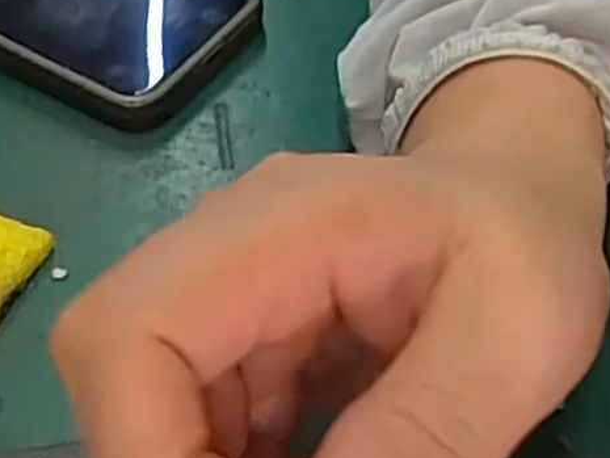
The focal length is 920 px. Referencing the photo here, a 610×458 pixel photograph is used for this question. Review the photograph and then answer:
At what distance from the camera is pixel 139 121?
11.18 inches

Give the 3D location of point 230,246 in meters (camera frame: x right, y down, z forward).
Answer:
(-0.011, 0.002, 0.133)

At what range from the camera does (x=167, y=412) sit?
0.396 ft

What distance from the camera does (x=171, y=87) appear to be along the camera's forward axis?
0.936 feet

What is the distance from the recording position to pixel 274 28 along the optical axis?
1.073 ft

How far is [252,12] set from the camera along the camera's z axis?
31.2cm

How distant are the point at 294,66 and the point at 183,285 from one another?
0.649ft

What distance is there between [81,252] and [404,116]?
98 mm

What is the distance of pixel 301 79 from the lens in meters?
0.310

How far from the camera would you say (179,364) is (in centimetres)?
12.3

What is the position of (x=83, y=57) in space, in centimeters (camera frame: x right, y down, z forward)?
(-7.2, -5.6, 29.1)

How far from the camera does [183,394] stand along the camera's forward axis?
0.403 ft

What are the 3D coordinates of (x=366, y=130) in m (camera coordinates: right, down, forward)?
(0.018, -0.029, 0.268)

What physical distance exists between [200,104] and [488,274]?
16.7cm

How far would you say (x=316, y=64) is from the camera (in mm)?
314

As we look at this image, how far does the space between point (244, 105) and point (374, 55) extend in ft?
0.184
